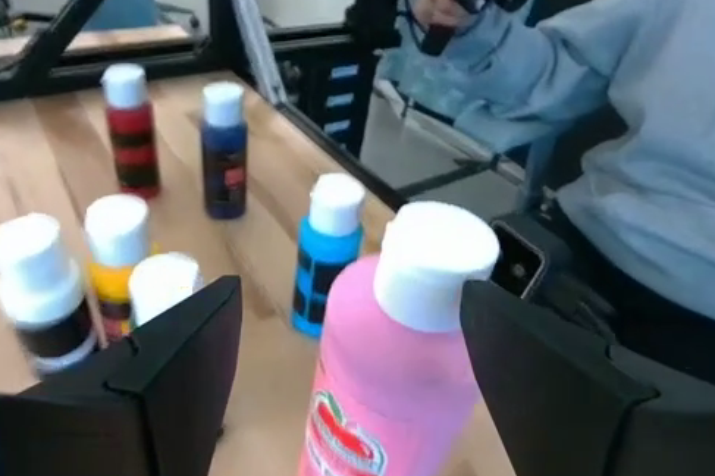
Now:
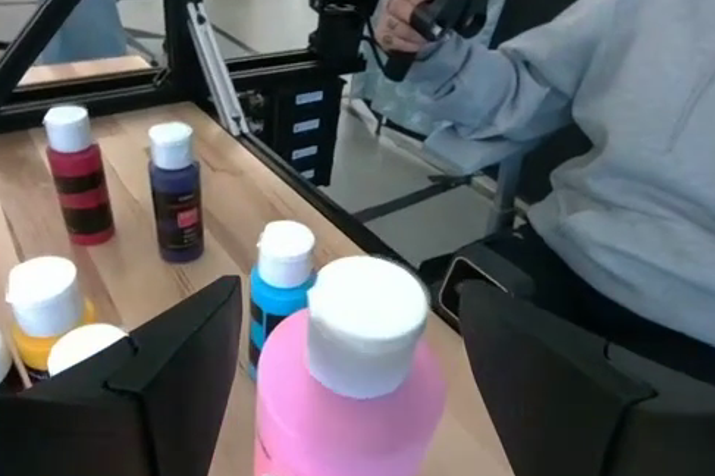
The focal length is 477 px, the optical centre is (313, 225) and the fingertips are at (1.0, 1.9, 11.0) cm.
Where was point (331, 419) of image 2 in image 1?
[391, 346]
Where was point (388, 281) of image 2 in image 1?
[459, 224]
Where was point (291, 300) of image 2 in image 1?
[341, 250]
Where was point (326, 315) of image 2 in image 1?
[399, 252]
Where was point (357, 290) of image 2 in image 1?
[430, 232]
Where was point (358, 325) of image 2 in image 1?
[430, 261]
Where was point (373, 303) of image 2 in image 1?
[446, 243]
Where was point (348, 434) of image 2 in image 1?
[405, 363]
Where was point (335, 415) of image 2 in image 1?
[396, 343]
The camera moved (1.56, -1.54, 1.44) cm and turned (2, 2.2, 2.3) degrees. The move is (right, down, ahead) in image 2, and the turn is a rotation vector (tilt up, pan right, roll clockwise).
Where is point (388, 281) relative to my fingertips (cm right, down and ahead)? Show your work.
In image 1: (459, 224)
Lens distortion: small
With the camera's turn undone = (459, 224) rotated by (-2, -2.2, -2.3) degrees = (439, 235)
Disparity in x = 439 - 388 = 51 px
Pixels from centre = 439 - 313 = 126 px
Depth = (focal length · move right - pixels from centre · move ahead) / disparity = (477 · 1.56 - 126 · 1.44) / 51 = (744.12 - 181.44) / 51 = 562.68 / 51 = 11.0 cm
Right of the camera = (x - centre x) · depth / focal length = (388 - 313) · 11.0 / 477 = 1.7 cm
Down from the camera = (y - centre y) · depth / focal length = (281 - 225) · 11.0 / 477 = 1.3 cm
Offset = (right, down, depth) - fingertips = (1.7, 1.3, 11.0) - (1.0, 1.9, 11.0) = (0.7, -0.6, 0.0) cm
Would closing now pinch that exact spot? yes
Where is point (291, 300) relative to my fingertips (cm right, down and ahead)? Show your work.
In image 1: (341, 250)
Lens distortion: small
With the camera's turn undone = (341, 250) rotated by (-2, -2.2, -2.3) degrees = (324, 266)
Disparity in y = 266 - 300 = -34 px
Pixels from centre = 266 - 225 = 41 px
Depth = (focal length · move down - pixels from centre · move ahead) / disparity = (477 · (-1.54) - 41 · 1.44) / (-34) = (-734.58 - 59.04) / (-34) = -793.62 / (-34) = 23.3 cm
Right of the camera = (x - centre x) · depth / focal length = (291 - 313) · 23.3 / 477 = -1.1 cm
Down from the camera = (y - centre y) · depth / focal length = (300 - 225) · 23.3 / 477 = 3.7 cm
Offset = (right, down, depth) - fingertips = (-1.1, 3.7, 23.3) - (1.0, 1.9, 11.0) = (-2.1, 1.8, 12.3) cm
Would closing now pinch that exact spot? no
